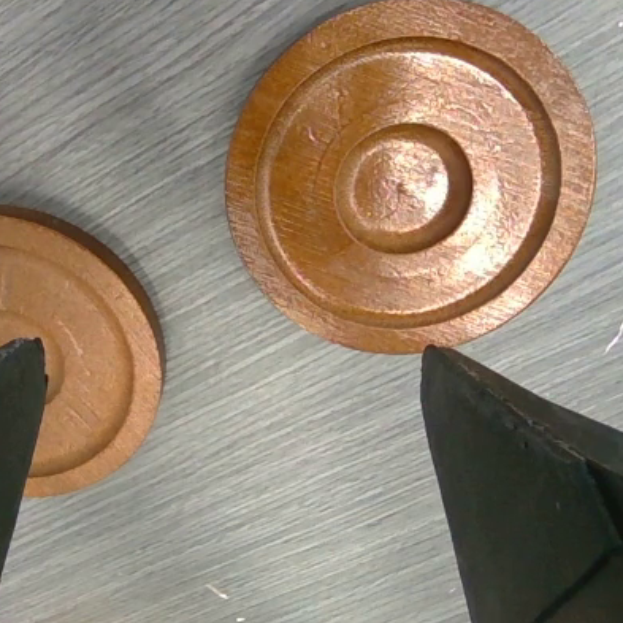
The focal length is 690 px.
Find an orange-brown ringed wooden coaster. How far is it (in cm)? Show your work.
Location: (412, 152)
Edges: (227, 175), (593, 175)
Span in pixels = 593 - 227 = 366 px
Physical span ≈ 10.7 cm
Distance from the camera = focal length · physical span / span in pixels = 690 · 10.7 / 366 = 20.2 cm
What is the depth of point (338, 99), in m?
0.20
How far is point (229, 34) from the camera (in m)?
0.20
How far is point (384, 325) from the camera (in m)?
0.22
